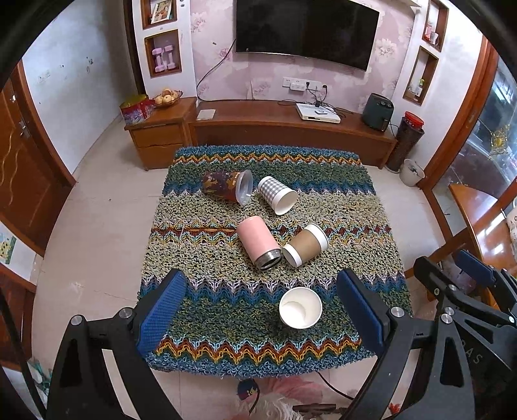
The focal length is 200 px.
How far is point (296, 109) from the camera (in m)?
1.409
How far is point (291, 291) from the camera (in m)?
0.306
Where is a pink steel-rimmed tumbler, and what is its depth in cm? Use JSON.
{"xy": [256, 242], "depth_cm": 37.9}
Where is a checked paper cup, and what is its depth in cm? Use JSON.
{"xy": [277, 195], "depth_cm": 44.1}
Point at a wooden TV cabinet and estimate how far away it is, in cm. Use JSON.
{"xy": [290, 126], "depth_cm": 129.6}
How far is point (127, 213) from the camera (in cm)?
122.1
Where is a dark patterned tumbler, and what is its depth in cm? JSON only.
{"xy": [226, 185], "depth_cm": 45.2}
